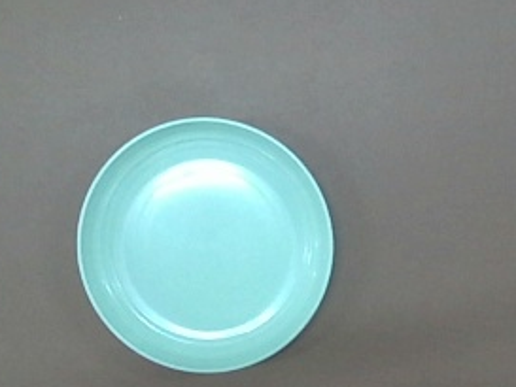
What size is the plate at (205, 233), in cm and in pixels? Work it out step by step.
Real span ≈ 19.7 cm
Edge pixels: (205, 117), (205, 370)
Span in the image = 370 − 117 = 253 px
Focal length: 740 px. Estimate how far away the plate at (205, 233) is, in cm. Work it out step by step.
Distance from the camera = focal length × real span / span in the image = 740 × 19.7 / 253 = 57.6 cm
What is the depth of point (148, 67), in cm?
57.0
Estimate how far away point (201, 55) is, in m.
0.570
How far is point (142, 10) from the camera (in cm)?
56.4
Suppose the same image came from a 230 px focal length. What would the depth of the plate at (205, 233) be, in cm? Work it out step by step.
Distance from the camera = focal length × real span / span in the image = 230 × 19.7 / 253 = 17.9 cm
